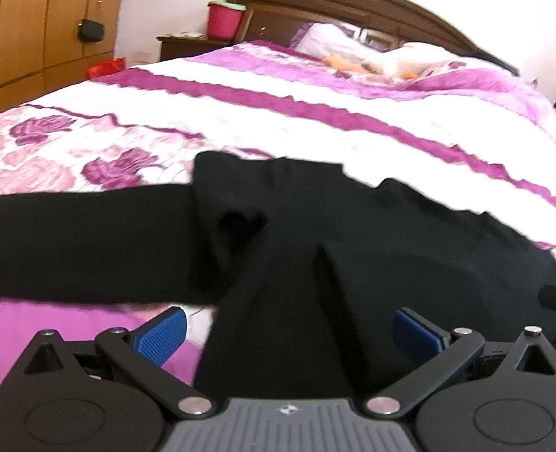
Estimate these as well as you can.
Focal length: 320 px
When the point at (x=100, y=162) and the point at (x=430, y=364) are compared by camera distance, the farther is the point at (x=100, y=162).
Of the point at (x=268, y=327) and the point at (x=371, y=233), the one sitting further away is the point at (x=371, y=233).
Looking through the camera, the point at (x=417, y=74) is about 131.1cm away.
In the real scene, the point at (x=35, y=323) and the point at (x=268, y=327) are separated by 15.3cm, point to point.
